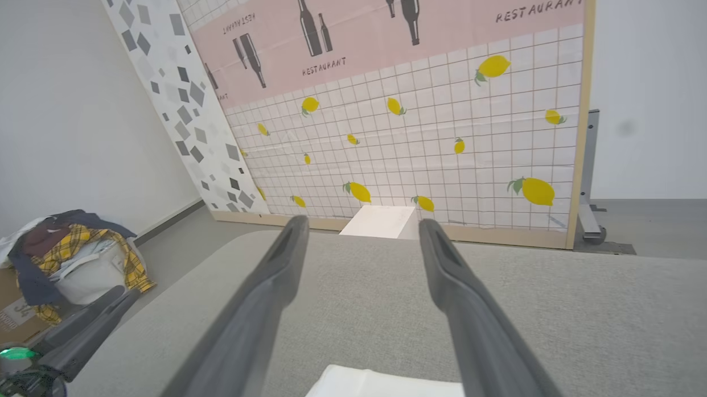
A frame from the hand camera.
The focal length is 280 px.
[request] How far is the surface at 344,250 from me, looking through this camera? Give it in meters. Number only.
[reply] 0.481
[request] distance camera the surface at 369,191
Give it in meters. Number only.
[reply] 1.020
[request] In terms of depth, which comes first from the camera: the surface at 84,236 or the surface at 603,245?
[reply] surface at 603,245
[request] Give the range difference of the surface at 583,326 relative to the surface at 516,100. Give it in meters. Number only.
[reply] -0.404
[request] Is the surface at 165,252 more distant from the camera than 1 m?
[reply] yep
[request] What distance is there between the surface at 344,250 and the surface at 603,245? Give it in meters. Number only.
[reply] 0.746
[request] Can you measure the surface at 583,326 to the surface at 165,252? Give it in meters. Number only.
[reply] 1.755
